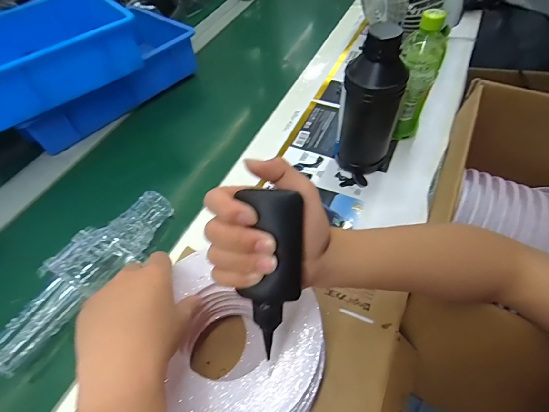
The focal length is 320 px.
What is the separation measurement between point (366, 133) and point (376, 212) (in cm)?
12.6

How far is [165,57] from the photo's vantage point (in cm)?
71.9

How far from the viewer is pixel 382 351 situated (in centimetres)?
38.7

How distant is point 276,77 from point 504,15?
0.766 metres

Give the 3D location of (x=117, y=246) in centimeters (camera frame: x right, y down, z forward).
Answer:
(-22.6, 5.9, 46.2)

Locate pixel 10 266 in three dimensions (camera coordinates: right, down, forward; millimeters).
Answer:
(-489, 111, 590)

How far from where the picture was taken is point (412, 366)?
0.410 m

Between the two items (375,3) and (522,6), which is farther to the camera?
(522,6)

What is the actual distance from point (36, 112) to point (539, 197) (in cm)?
85.7

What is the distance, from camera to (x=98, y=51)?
567 millimetres

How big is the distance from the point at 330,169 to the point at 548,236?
349 millimetres

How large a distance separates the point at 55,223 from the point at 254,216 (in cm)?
60.3

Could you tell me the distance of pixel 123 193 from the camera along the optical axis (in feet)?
2.638

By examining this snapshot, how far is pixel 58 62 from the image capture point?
545 millimetres

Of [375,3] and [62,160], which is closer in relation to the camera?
[62,160]

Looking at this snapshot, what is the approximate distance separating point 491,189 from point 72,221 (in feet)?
2.655

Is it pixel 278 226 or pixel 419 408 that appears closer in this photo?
pixel 278 226

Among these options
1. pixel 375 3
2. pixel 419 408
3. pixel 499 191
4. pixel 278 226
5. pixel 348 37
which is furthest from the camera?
pixel 348 37

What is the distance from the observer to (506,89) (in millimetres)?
604

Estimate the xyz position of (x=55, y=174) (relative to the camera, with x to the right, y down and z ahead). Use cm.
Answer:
(-42.6, -6.1, 62.8)

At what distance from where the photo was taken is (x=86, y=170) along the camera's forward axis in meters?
0.721

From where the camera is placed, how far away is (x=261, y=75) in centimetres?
128.8

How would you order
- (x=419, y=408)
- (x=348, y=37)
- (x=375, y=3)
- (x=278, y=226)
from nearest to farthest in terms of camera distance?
(x=278, y=226) < (x=419, y=408) < (x=375, y=3) < (x=348, y=37)
